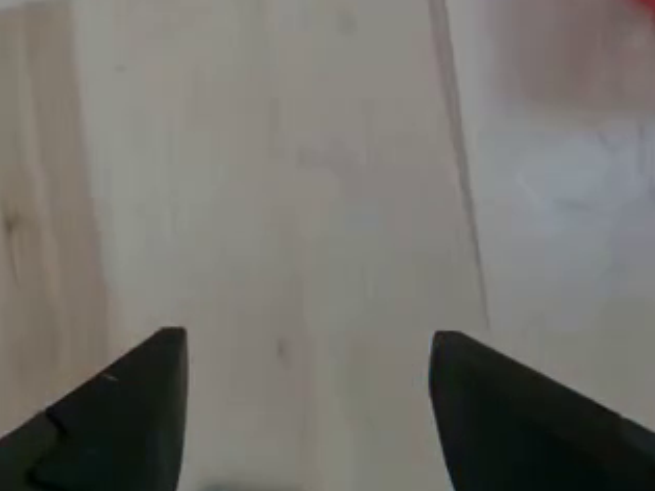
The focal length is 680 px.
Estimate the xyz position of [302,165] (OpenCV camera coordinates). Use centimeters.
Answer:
(-0.7, -2.0, 16.7)

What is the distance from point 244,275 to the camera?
16.8 cm

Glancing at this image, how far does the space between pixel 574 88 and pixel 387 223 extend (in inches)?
2.04

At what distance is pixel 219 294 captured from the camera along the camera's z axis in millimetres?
168

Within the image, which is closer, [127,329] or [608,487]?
[608,487]

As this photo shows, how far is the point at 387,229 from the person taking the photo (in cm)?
16.5

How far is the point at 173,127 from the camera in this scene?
6.70 inches

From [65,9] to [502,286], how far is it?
0.434ft

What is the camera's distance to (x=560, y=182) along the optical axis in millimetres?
161

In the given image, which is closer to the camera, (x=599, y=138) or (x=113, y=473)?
(x=113, y=473)

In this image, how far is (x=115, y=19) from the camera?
172mm

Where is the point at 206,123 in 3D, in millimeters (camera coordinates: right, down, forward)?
(-31, -31, 169)

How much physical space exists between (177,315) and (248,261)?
0.023m

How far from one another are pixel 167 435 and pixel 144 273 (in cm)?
8.8

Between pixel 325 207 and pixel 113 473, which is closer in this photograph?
pixel 113 473

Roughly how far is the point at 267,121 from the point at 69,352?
79 millimetres

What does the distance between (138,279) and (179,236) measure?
0.016 metres

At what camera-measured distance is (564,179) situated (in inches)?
6.34

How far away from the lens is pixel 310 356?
0.545ft

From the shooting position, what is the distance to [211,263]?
169 mm

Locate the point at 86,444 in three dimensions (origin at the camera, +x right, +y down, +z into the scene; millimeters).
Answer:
(-24, 20, 65)
